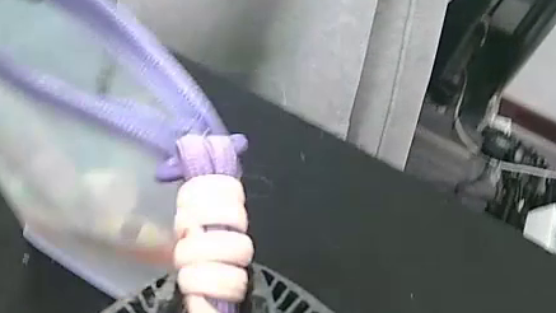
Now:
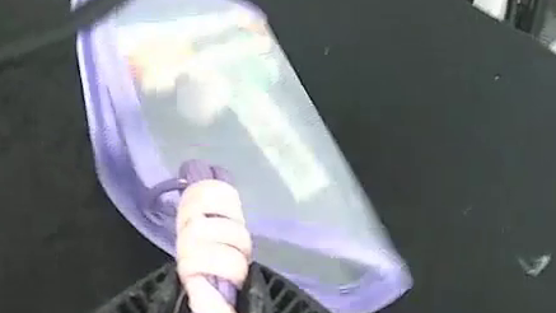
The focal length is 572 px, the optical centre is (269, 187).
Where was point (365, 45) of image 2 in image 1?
[455, 286]
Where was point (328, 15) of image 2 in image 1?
[416, 255]
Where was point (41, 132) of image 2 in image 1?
out of view
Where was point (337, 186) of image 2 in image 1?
out of view
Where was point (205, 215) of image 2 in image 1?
moved
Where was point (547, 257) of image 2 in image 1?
out of view
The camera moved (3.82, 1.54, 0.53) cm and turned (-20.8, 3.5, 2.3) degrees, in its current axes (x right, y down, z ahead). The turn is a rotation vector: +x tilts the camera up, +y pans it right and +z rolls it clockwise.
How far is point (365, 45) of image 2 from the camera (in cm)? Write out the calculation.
Same point in image 1: (455, 286)
Lens distortion: small
Without the rotation = (455, 286) rotated by (20.8, -3.5, -2.3) degrees = (417, 69)
Shift in x = 417 - 365 = 52 px
Pixels from centre = 417 - 269 = 148 px
Depth = (focal length * move right - pixels from centre * move ahead) / shift = (572 * 3.82 - 148 * 0.53) / 52 = (2185.04 - 78.44) / 52 = 2106.6 / 52 = 40.5 cm
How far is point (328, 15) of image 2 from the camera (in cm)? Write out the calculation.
Same point in image 1: (416, 255)
Lens distortion: small
Without the rotation = (416, 255) rotated by (20.8, -3.5, -2.3) degrees = (381, 39)
Shift in x = 381 - 328 = 53 px
Pixels from centre = 381 - 269 = 112 px
Depth = (focal length * move right - pixels from centre * move ahead) / shift = (572 * 3.82 - 112 * 0.53) / 53 = (2185.04 - 59.36) / 53 = 2125.68 / 53 = 40.1 cm
